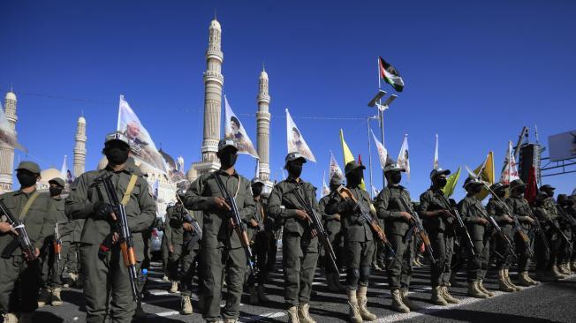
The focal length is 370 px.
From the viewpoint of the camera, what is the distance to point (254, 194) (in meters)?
8.38

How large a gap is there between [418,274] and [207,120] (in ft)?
99.5

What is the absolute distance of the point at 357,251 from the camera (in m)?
5.06

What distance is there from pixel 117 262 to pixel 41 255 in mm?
2843

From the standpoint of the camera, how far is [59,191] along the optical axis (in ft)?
25.4

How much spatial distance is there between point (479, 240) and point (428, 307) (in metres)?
1.90

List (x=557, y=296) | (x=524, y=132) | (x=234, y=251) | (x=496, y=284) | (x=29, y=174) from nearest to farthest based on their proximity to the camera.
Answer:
(x=234, y=251) → (x=29, y=174) → (x=557, y=296) → (x=496, y=284) → (x=524, y=132)

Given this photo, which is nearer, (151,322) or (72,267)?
(151,322)

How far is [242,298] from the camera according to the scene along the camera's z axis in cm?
671

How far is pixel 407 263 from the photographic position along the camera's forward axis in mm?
5746

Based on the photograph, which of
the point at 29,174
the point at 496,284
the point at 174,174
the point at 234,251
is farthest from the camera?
the point at 174,174

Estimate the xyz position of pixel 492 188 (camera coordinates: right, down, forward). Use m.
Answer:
(4.60, 0.61, 8.27)

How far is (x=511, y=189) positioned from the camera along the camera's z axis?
335 inches

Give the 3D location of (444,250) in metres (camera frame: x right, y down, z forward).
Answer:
(2.60, 1.47, 6.11)

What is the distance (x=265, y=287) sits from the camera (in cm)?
792

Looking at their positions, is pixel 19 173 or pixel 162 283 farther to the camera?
pixel 162 283

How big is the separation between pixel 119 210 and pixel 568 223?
11.2 meters

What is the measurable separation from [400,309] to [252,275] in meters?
2.47

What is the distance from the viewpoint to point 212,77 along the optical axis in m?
38.1

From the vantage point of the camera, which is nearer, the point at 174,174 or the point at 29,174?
the point at 29,174

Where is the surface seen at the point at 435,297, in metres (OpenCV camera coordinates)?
(2.40, 2.23, 6.00)

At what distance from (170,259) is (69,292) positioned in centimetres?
221

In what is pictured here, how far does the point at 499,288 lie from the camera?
742 cm
